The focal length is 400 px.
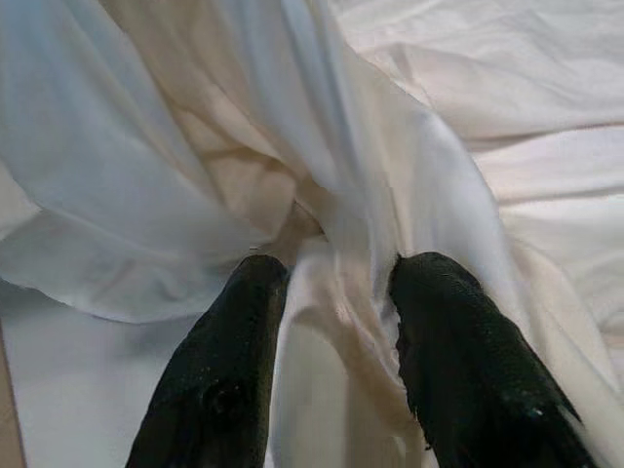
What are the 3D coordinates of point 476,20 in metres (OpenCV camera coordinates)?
(0.116, -0.144, 0.269)

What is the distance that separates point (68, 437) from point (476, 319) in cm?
14.4

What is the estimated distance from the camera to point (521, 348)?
6.3 centimetres

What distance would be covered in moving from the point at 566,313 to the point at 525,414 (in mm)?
77

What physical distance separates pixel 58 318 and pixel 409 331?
0.553 feet

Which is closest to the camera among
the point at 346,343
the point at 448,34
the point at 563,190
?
the point at 346,343

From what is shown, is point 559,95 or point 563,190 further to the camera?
point 559,95

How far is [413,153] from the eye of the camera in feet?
0.360

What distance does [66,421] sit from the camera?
14.1 centimetres

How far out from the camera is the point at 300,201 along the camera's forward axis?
5.40 inches

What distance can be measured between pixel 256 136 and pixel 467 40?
190 mm

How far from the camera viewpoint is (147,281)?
0.160 meters

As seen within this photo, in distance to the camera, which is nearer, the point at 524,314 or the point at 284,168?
the point at 524,314

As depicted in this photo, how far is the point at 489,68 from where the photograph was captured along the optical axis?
20.6cm

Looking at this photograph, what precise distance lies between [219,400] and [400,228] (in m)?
0.065

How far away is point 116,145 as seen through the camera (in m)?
0.103

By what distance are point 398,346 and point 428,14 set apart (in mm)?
284

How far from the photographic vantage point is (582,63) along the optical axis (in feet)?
0.727

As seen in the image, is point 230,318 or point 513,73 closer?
point 230,318

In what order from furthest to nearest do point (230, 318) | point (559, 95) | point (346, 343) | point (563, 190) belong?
point (559, 95) → point (563, 190) → point (346, 343) → point (230, 318)

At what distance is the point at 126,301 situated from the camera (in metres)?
0.172

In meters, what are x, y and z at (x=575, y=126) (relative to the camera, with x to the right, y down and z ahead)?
(0.122, -0.047, 0.177)

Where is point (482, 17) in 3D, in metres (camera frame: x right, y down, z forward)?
(0.122, -0.149, 0.274)
